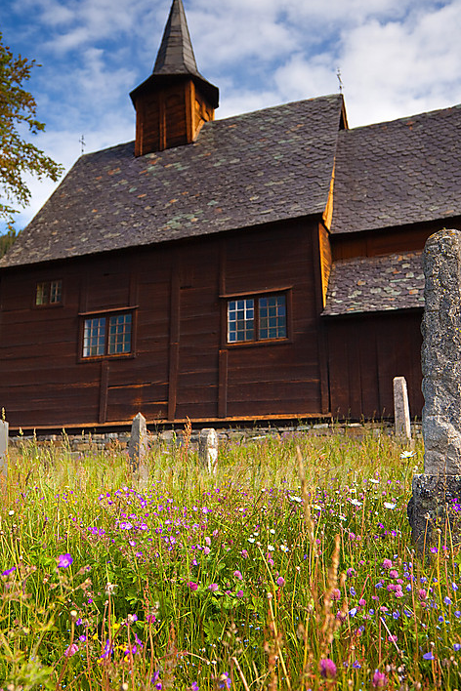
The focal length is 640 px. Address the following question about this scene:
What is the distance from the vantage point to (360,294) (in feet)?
48.2

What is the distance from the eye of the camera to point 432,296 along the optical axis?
185 inches

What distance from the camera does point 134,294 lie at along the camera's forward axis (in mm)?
17170

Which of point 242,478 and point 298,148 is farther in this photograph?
point 298,148

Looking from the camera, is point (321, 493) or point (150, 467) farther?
point (150, 467)

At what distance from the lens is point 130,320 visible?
56.3 feet

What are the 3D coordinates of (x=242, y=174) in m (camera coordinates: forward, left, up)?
(17.83, -0.34, 4.79)

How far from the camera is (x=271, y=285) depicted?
51.0ft

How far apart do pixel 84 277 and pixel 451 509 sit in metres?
15.1

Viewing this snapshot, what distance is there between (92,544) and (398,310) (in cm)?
1106

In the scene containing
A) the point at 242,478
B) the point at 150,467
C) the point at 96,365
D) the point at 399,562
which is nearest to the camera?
the point at 399,562

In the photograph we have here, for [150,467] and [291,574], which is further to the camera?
[150,467]

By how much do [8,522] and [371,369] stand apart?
34.6 feet

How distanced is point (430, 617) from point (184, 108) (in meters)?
20.4

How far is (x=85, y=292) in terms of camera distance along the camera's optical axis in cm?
1787

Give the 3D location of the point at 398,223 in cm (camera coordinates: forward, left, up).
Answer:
(1529, -401, 292)

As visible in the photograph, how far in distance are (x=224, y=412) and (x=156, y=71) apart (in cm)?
1266

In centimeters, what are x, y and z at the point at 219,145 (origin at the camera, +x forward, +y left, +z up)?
(1969, 35, 617)

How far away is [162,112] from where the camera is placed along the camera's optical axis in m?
21.2

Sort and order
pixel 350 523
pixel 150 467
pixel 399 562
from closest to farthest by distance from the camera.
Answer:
pixel 399 562 < pixel 350 523 < pixel 150 467

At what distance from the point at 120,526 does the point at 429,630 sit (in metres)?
1.99

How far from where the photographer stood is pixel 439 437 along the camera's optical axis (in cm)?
447

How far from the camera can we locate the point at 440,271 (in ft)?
15.4
